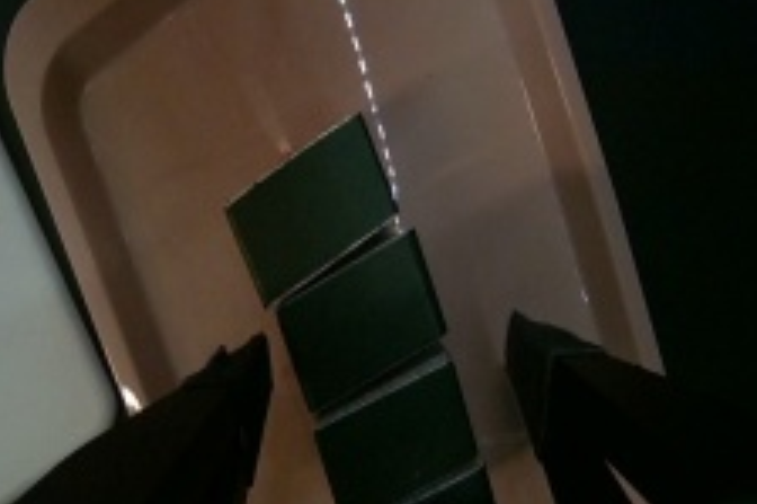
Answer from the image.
The longest visible dimension of the sushi roll is 4 cm.
A straight line from the sushi roll at (370, 316) to the pink tray at (133, 62) would be 10 cm long.
The pink tray sits 16 cm from the camera.
